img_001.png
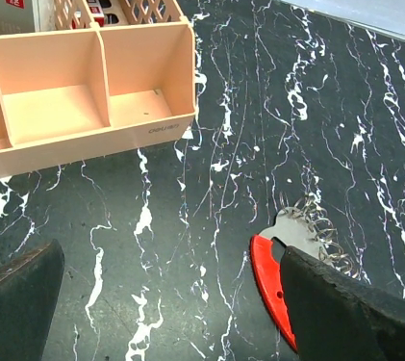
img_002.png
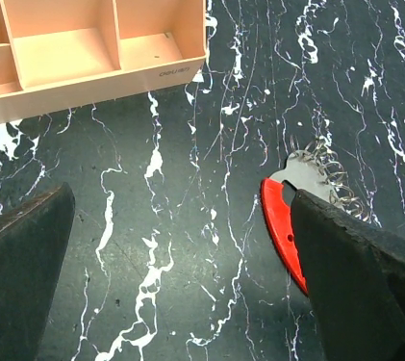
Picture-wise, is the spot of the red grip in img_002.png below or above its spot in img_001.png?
Above.
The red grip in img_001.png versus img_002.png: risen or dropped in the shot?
Dropped.
